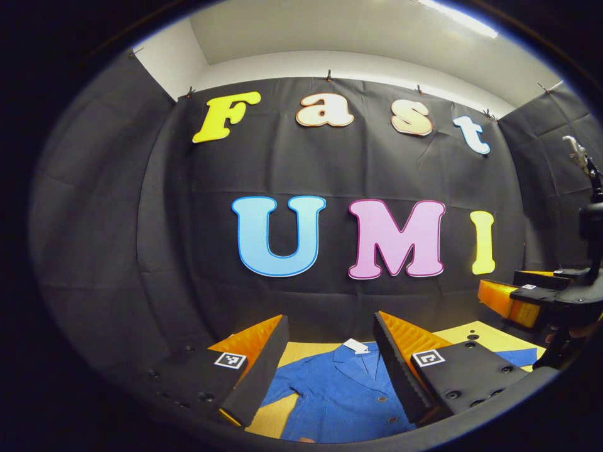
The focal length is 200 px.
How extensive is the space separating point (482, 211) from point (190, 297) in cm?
142.4

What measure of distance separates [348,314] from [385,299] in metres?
0.16

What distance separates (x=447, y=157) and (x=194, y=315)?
1.44 m

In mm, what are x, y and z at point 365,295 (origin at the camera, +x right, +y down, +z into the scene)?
(237, 299, 688)

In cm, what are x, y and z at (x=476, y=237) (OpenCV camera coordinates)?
(78.7, 5.7, 65.5)

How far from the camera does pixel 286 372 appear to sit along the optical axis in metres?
0.47

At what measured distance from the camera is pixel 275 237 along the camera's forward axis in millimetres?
723

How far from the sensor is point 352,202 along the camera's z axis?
2.336ft

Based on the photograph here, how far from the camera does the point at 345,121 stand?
2.515ft

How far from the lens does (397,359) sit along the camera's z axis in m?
0.07

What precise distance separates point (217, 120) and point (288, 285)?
89.3 centimetres

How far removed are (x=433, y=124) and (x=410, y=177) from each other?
453 millimetres

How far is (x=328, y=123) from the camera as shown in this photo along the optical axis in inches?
30.32

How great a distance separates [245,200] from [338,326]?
2.162 ft

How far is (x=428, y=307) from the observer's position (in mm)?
659

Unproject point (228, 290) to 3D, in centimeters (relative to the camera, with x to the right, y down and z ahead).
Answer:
(-29.8, 29.0, 73.1)

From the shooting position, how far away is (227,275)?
2.405 ft

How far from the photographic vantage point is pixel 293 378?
1.421ft
